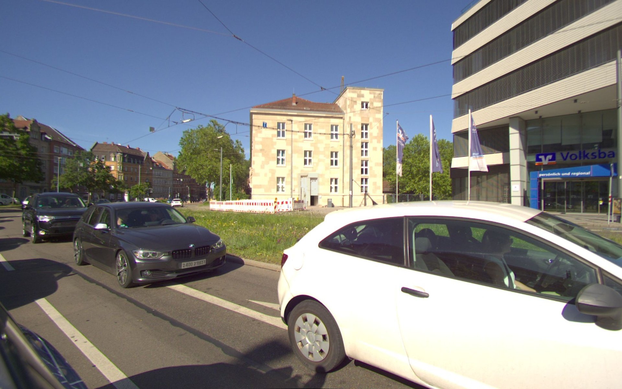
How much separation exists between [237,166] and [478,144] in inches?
2335

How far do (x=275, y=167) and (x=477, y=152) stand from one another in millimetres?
25708

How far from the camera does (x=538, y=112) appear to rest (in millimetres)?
26850

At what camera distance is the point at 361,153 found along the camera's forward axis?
140ft

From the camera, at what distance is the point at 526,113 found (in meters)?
27.3

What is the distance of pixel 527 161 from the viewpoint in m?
29.2

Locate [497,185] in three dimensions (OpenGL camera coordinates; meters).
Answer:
(19.30, 0.73, -32.57)

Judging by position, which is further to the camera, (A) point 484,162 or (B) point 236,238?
(A) point 484,162

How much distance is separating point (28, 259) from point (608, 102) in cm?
3476

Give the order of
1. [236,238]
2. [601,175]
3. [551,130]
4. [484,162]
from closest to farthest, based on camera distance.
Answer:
[236,238] < [484,162] < [601,175] < [551,130]

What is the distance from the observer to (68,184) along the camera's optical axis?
71.2 meters

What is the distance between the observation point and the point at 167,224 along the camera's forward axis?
6.51 metres

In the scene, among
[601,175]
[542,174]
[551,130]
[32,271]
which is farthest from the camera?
[551,130]

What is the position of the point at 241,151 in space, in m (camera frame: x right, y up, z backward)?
(-13.76, 8.60, -68.90)

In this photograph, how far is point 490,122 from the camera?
3040 cm

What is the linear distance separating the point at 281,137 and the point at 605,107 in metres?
31.7

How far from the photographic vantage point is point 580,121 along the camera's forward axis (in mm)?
27031

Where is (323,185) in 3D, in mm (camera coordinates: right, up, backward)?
(2282, 988, -43048)

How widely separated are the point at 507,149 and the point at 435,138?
13.1m

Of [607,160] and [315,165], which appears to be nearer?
[607,160]

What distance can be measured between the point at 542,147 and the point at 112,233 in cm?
3355

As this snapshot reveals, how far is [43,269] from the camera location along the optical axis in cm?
687

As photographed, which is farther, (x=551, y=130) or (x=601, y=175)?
(x=551, y=130)
